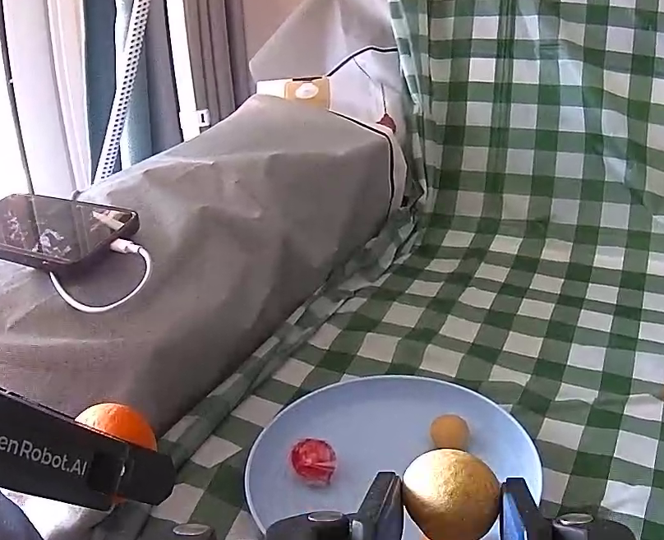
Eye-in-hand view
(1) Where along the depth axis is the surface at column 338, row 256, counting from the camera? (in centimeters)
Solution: 63.0 cm.
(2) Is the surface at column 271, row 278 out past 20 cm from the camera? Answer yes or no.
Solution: Yes.
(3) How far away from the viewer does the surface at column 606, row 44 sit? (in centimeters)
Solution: 65.5 cm.
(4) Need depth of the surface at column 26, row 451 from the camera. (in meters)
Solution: 0.115 m.
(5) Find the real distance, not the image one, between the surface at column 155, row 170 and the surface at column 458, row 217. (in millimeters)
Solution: 386 mm.
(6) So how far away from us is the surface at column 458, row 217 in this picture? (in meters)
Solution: 0.751 m.
